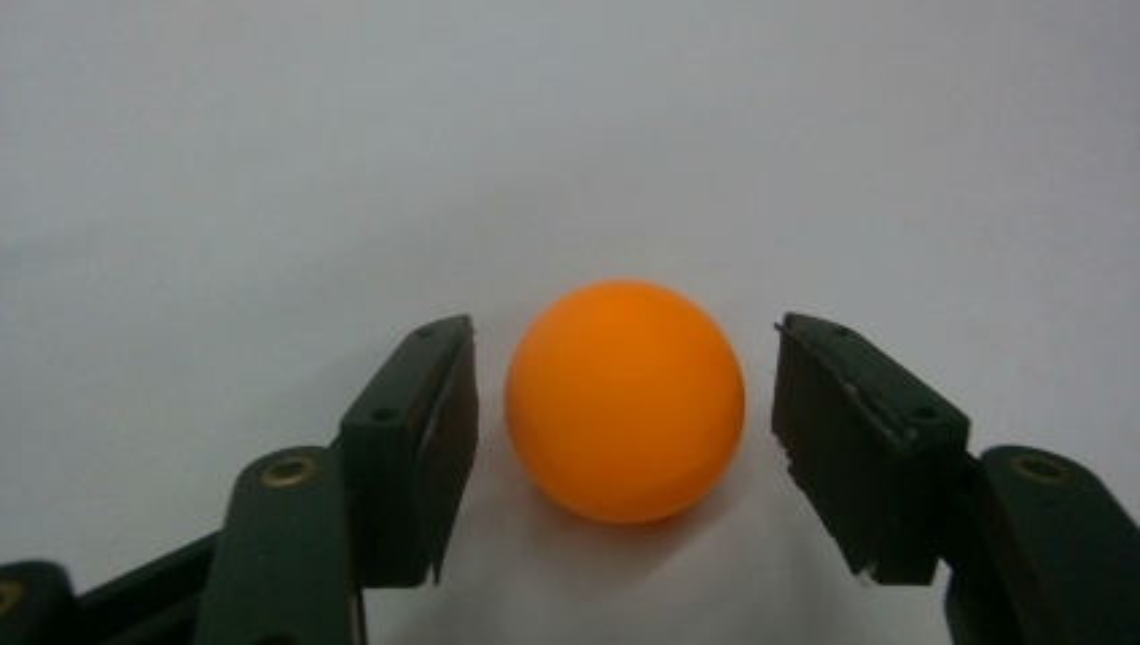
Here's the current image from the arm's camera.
What would you say the width of the orange ball seen at (x=622, y=377) is, in inches? Number only. Answer: 1.5
At what distance from the camera does the orange ball seen at (x=622, y=377) appear, in inches? Number only. Answer: 3.3
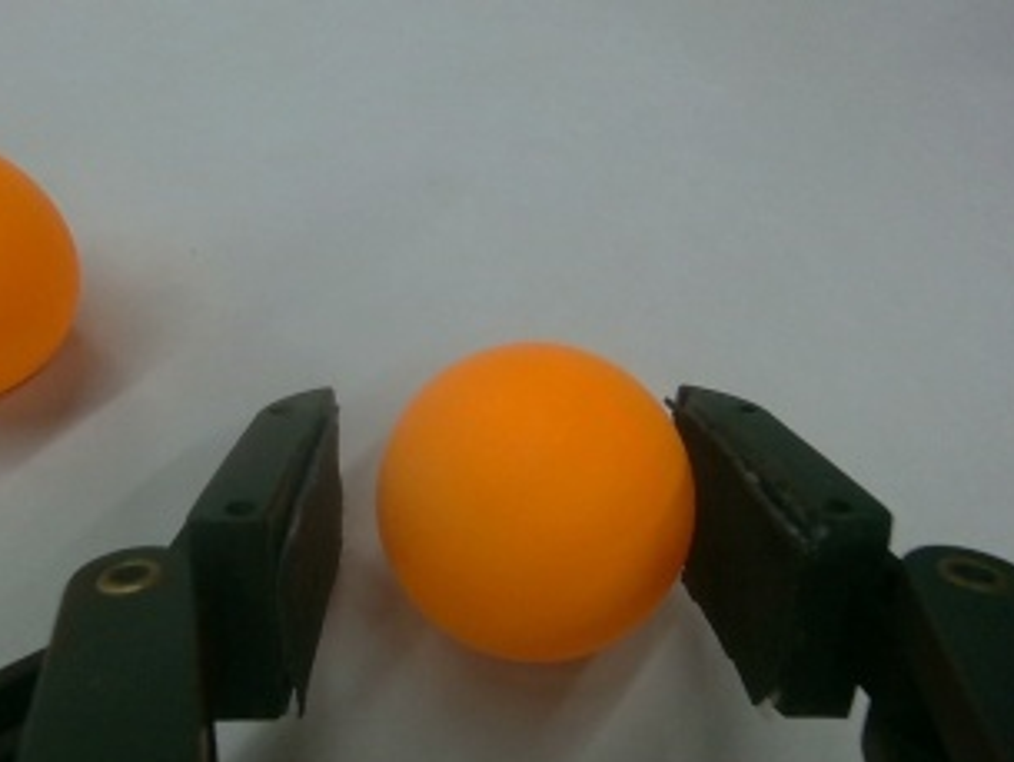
At what distance from the camera does the orange ball seen at (x=536, y=490) appear, in inches? Number only. Answer: 2.7
